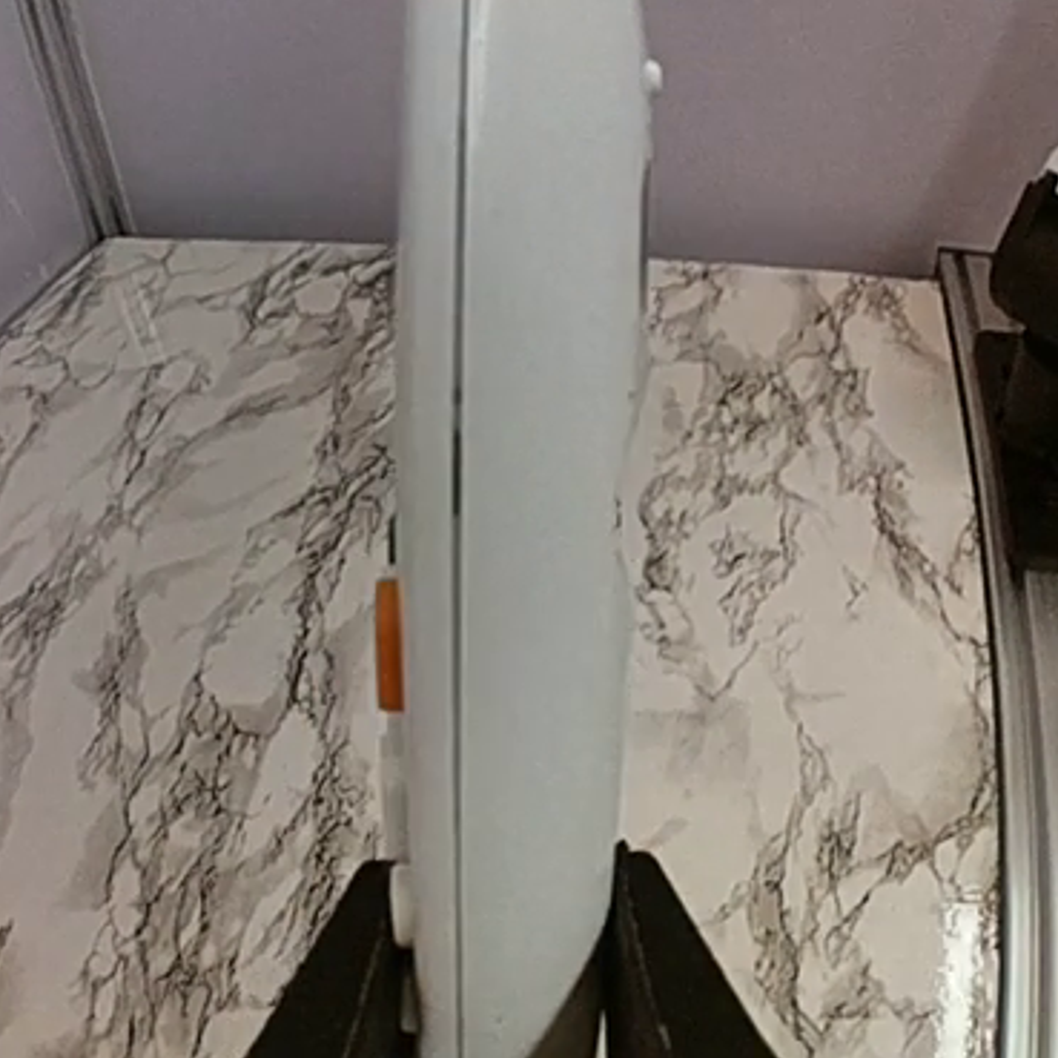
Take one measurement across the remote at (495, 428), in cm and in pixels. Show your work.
Physical size ~ 1.6 cm
Endpoints: (396, 425), (628, 433)
Size in pixels = sqrt((628 - 396)**2 + (433 - 425)**2) = 232 px
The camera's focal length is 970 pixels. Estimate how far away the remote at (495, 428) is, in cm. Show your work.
Distance from the camera = focal length * physical size / size in pixels = 970 * 1.6 / 232 = 6.7 cm
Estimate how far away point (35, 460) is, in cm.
57.8
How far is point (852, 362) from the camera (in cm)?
57.0
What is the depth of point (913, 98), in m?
0.607
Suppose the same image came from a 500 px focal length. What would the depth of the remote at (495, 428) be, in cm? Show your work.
Distance from the camera = focal length * physical size / size in pixels = 500 * 1.6 / 232 = 3.4 cm
